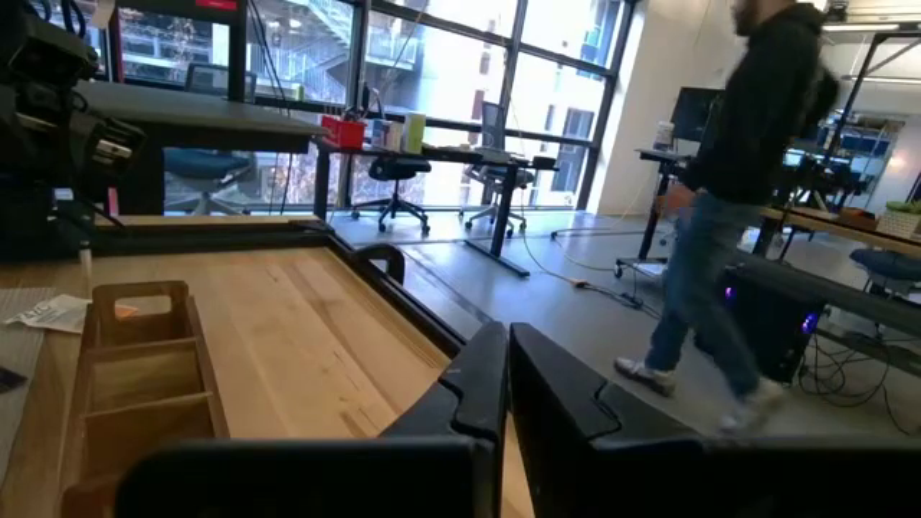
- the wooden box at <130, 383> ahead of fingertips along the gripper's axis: 0.20 m
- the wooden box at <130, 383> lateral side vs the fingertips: Left
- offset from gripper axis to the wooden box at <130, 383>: Left by 0.27 m and down by 0.16 m
